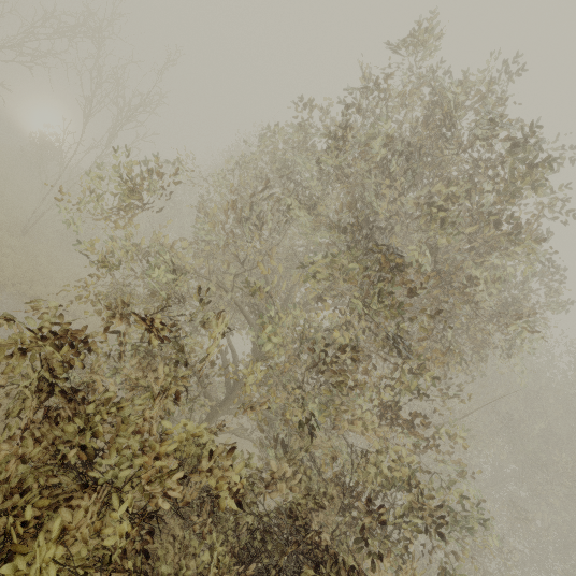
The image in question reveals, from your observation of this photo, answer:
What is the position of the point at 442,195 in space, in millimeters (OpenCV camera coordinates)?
(2147, -1302, 4880)

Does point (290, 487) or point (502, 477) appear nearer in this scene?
point (290, 487)

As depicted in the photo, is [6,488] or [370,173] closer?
[6,488]

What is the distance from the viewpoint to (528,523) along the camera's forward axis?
15045 millimetres

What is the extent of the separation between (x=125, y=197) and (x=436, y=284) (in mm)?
5568

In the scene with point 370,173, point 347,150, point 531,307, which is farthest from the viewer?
point 531,307

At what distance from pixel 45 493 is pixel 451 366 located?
6293 mm

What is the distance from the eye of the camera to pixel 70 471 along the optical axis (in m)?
3.36

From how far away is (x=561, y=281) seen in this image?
26.6 ft

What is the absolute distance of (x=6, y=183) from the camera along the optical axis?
62.3 feet

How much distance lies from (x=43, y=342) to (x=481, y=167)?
6.02m

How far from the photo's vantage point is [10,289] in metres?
12.4

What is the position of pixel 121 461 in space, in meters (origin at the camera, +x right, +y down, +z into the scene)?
(-1.57, 1.64, 3.21)

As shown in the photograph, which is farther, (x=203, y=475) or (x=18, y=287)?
(x=18, y=287)

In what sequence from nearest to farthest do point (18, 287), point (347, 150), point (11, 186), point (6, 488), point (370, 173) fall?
point (6, 488) < point (347, 150) < point (370, 173) < point (18, 287) < point (11, 186)

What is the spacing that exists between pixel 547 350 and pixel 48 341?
19.4 m

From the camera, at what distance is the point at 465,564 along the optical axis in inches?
514

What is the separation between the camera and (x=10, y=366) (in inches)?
129

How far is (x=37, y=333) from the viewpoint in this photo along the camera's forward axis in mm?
3392

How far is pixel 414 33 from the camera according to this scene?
5865 mm

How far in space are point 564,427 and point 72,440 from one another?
63.5 ft

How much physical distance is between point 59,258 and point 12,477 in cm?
1774
